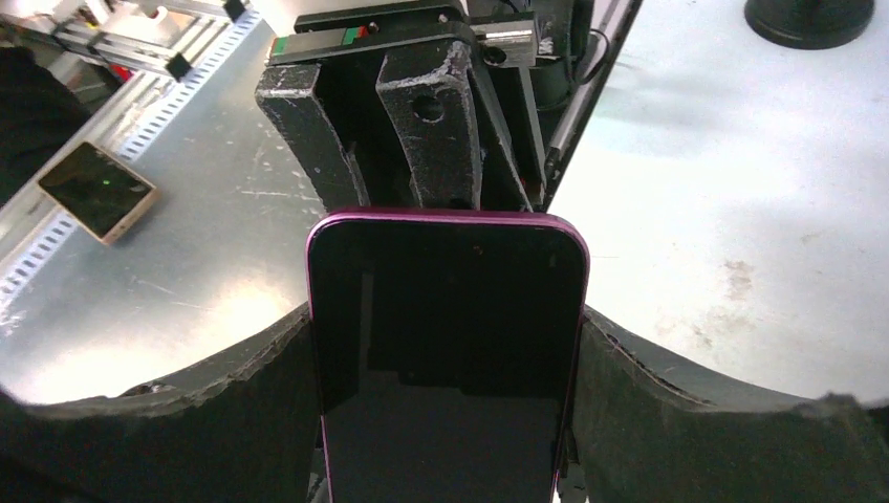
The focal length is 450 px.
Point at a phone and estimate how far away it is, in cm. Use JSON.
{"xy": [106, 196], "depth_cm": 50.0}
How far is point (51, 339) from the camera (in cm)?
44.1
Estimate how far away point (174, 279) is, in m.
0.45
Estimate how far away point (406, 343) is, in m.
0.12
